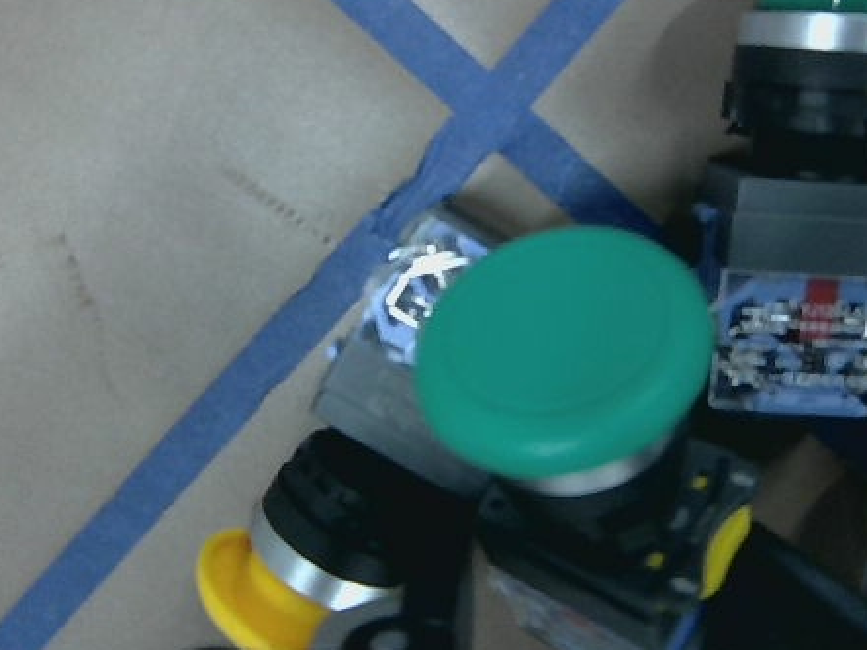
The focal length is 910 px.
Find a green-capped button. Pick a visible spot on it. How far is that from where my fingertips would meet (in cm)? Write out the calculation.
Where the fingertips would meet: pixel (594, 550), depth ≈ 16.0 cm
Green-capped button: pixel (564, 353), depth ≈ 11.0 cm
Ahead = object depth - fingertip depth = 11.0 - 16.0 = -5.0 cm
Right of the fingertips ≈ -0.8 cm
Down from the fingertips ≈ -4.2 cm
Total distance = √(ahead² + right² + down²) = √((-5.0)² + (-0.8)² + (-4.2)²) = 6.6 cm
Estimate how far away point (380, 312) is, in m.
0.14
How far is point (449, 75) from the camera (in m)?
0.17
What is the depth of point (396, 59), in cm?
16.8
